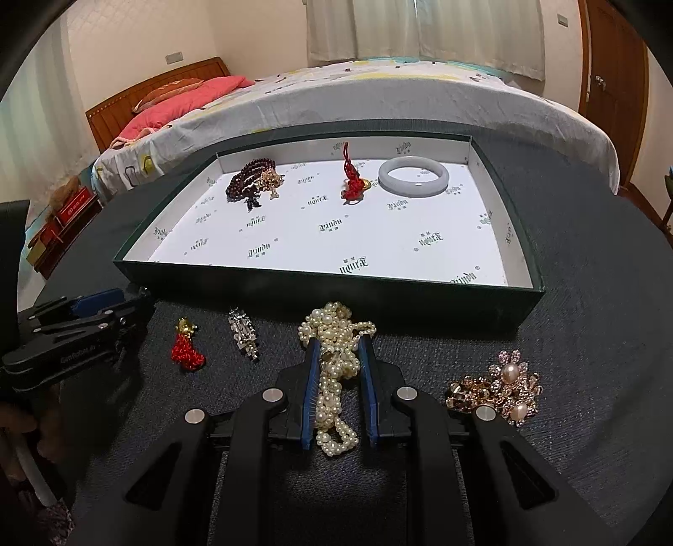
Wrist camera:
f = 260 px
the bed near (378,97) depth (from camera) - 41 cm
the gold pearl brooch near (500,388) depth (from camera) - 9 cm
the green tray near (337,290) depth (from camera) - 13 cm
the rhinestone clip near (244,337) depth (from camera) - 14 cm
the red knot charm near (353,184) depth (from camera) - 22 cm
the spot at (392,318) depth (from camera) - 14 cm
